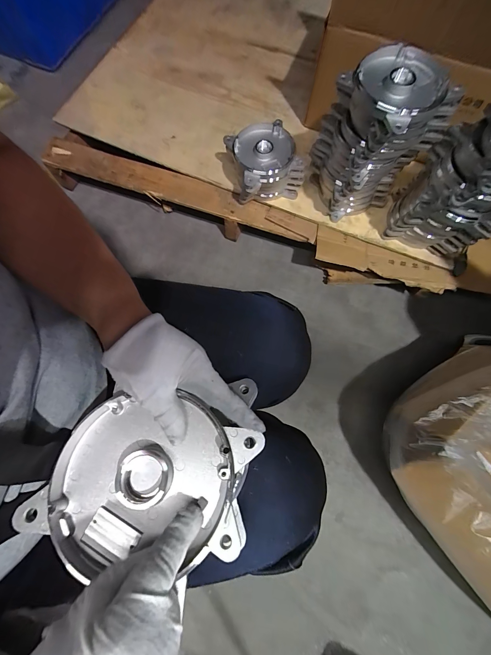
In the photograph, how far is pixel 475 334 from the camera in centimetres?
67.4

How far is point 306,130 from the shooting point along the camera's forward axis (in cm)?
73.3

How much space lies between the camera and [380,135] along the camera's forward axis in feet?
1.41

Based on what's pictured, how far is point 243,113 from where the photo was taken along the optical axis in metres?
0.74

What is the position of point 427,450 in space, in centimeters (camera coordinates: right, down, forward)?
(28.6, 19.2, 43.1)

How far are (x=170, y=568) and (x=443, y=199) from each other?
2.017 feet

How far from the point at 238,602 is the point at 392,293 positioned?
762mm

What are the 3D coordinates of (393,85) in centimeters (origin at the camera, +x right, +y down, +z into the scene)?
(22.7, -37.0, 42.1)

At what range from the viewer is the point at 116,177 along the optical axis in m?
0.69

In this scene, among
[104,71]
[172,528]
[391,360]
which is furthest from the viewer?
[104,71]

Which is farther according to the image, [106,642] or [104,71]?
[104,71]

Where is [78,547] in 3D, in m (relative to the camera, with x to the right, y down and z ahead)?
(-0.126, 0.166, 0.207)

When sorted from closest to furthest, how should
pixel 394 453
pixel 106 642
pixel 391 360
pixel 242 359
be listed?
pixel 106 642, pixel 242 359, pixel 394 453, pixel 391 360

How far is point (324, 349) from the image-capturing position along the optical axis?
69.0cm

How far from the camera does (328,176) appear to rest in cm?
61.1

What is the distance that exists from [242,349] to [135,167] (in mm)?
652

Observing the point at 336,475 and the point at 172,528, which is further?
the point at 336,475

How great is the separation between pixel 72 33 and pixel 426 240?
127.1 cm

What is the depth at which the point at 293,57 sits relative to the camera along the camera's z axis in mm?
817

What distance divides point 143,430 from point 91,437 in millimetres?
43

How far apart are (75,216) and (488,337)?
85.8cm

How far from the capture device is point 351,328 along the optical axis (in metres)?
0.70

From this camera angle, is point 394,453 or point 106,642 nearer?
point 106,642
